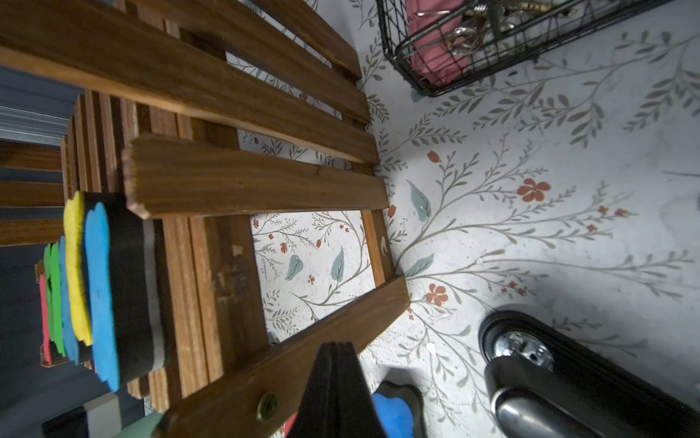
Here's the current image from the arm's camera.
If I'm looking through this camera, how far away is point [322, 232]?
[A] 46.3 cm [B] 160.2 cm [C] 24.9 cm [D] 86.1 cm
[C] 24.9 cm
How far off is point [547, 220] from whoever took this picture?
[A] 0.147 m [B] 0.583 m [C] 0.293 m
[A] 0.147 m
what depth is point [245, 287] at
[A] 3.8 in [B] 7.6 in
[A] 3.8 in
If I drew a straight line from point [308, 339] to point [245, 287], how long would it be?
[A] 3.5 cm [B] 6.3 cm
[A] 3.5 cm
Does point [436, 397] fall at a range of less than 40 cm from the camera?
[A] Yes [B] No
[A] Yes
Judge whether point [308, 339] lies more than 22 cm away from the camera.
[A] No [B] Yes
[A] No
